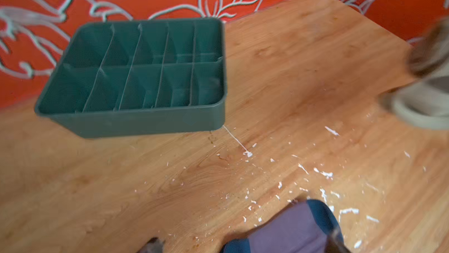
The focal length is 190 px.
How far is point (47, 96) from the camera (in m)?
0.308
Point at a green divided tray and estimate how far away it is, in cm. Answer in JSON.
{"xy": [142, 123], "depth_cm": 33.0}
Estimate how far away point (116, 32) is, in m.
0.412
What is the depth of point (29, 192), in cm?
31.5
